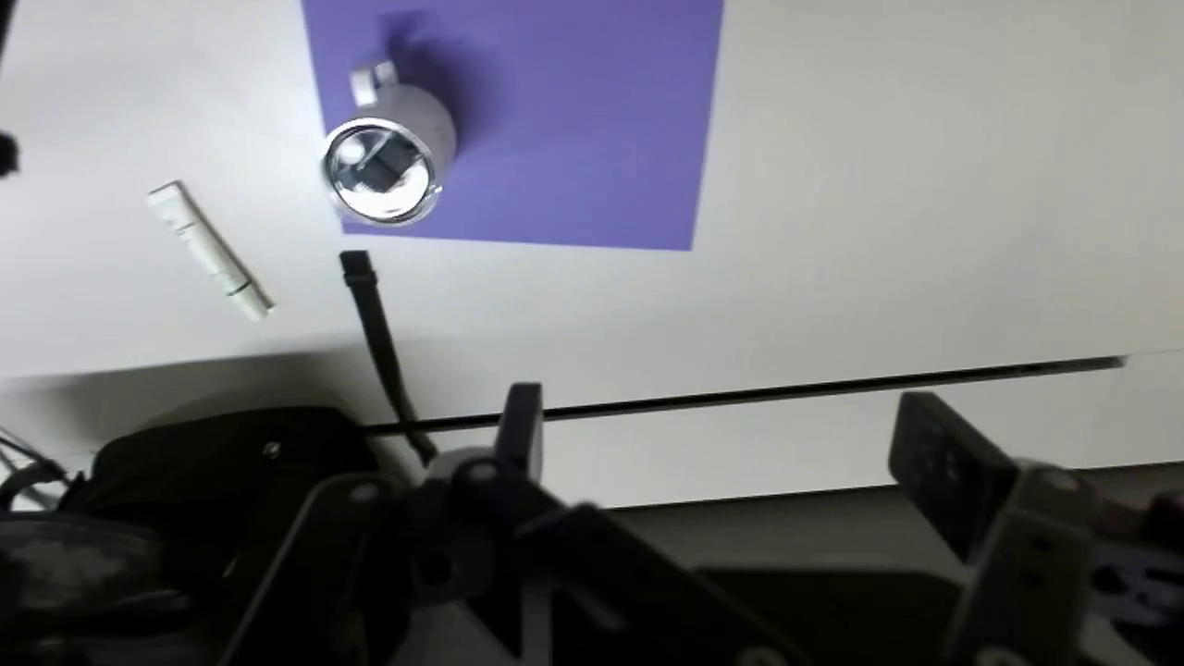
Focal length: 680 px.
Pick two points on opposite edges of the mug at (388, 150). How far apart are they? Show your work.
Physical size ≈ 11.5 cm
Edges: (361, 220), (414, 86)
Size in the image = sqrt((414 - 361)^2 + (220 - 86)^2) = 144 px
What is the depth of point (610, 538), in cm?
9.1
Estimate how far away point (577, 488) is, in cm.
84.2
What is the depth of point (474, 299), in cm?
68.1
